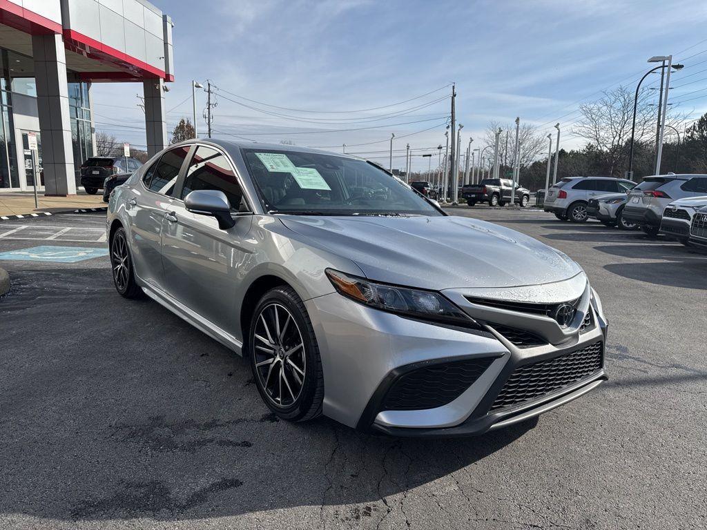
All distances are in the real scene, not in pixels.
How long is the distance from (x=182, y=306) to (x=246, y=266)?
1.12 m

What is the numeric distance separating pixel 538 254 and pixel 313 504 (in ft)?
5.87

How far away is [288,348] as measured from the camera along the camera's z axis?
2.66 metres

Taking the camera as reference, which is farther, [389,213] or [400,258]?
[389,213]

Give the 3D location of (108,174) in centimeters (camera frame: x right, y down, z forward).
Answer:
(-1004, -370, 2055)

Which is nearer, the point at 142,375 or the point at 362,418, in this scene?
the point at 362,418

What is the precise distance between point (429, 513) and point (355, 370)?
66cm

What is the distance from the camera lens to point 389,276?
2242mm

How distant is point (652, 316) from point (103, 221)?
1256 centimetres

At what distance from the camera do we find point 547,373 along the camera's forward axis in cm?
237

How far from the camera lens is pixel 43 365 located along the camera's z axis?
348 centimetres

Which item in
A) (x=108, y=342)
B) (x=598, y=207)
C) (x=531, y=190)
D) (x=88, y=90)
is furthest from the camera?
(x=531, y=190)

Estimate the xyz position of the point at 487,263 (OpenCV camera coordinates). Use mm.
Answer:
(665, -5, 2482)

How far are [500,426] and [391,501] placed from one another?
58 cm

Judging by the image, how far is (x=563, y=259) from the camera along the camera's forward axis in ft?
9.76

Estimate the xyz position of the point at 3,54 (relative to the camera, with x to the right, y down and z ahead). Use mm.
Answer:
(-15912, -9598, 22797)

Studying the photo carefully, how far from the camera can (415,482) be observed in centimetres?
230

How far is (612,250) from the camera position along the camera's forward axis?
35.1 ft

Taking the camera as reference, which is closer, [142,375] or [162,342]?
[142,375]

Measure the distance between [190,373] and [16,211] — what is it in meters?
13.7

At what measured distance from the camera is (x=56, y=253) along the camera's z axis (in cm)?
786

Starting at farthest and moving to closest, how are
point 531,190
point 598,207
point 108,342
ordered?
point 531,190 → point 598,207 → point 108,342

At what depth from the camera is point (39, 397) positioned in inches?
118
